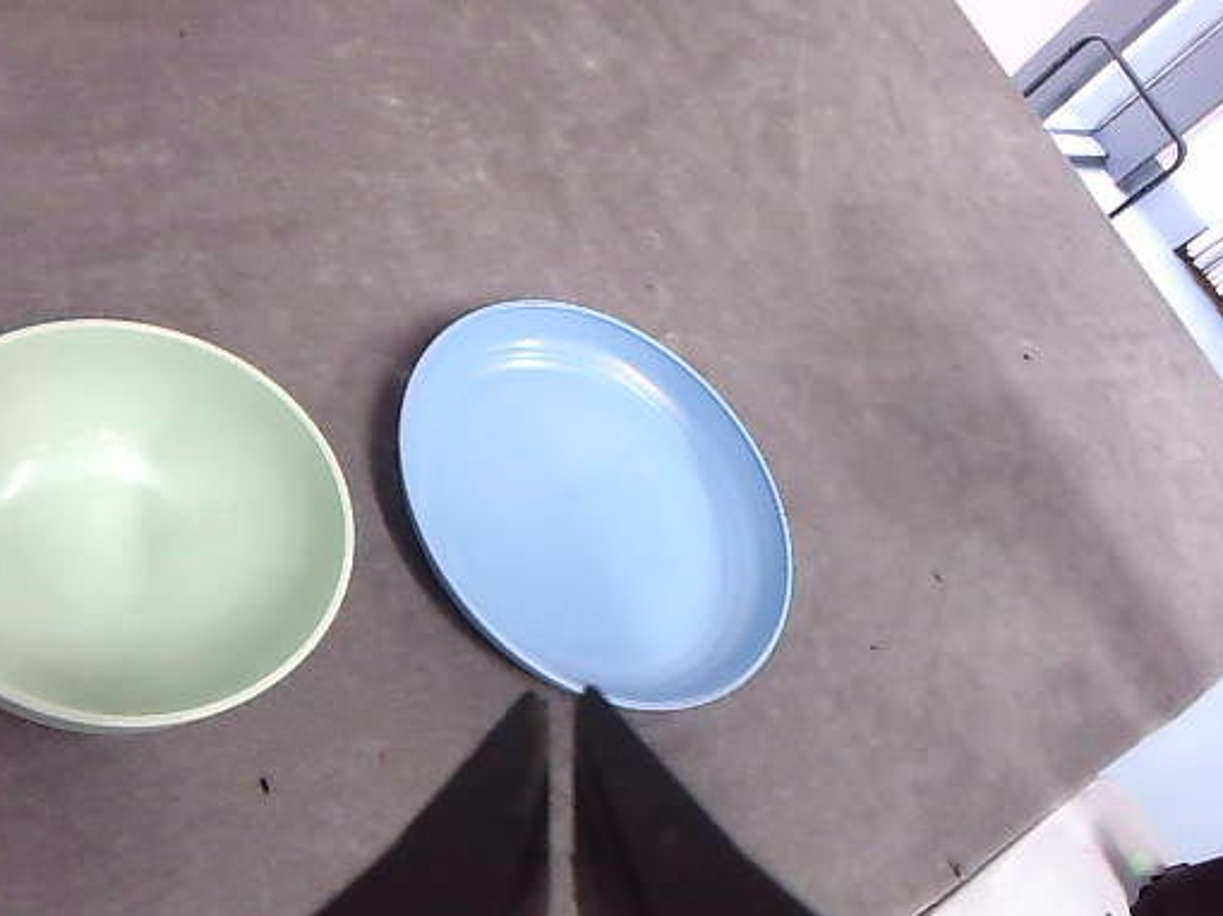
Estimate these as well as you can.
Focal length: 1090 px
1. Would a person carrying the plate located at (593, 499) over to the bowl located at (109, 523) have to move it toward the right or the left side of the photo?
left
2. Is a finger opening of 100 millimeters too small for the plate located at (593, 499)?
yes
